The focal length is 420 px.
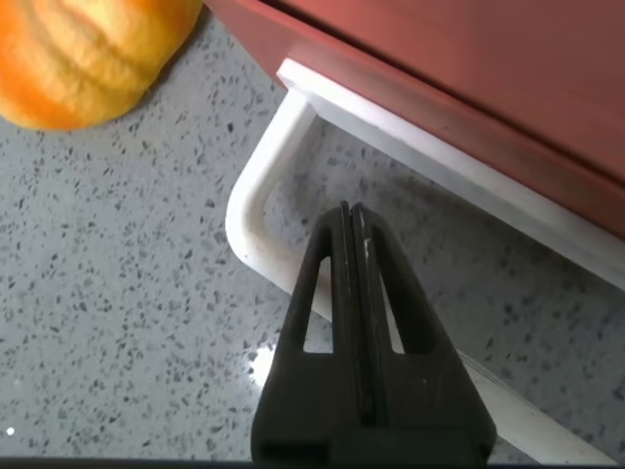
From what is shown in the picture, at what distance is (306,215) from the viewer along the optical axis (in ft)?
0.53

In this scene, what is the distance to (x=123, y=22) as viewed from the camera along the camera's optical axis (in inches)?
5.67

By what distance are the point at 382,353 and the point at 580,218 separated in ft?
0.16

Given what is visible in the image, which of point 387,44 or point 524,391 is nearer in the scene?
point 387,44

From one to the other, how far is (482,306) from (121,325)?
0.467 ft

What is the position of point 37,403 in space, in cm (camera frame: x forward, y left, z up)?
(18.4, 12.1, -7.4)

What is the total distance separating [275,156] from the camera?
0.391ft

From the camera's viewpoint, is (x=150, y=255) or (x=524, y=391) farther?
(x=150, y=255)

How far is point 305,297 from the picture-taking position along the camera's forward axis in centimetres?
9.0

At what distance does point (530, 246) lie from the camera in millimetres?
143

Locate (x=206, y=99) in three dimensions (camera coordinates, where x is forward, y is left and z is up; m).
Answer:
(0.171, 0.043, 0.054)

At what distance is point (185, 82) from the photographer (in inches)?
6.82

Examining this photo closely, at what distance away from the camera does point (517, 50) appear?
7.2 cm

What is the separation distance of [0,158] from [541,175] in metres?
0.22

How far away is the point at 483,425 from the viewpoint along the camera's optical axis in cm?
6.4

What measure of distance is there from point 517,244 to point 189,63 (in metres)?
0.14

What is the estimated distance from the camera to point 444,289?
0.489 feet

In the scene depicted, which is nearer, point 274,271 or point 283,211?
point 274,271

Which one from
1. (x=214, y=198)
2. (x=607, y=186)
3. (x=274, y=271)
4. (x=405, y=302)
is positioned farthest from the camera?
(x=214, y=198)

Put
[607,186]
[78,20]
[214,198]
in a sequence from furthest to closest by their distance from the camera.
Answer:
1. [214,198]
2. [78,20]
3. [607,186]

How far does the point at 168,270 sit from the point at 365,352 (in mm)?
117

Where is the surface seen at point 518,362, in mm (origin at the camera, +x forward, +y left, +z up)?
(143, -71, -44)

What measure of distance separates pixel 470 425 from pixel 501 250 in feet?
0.31
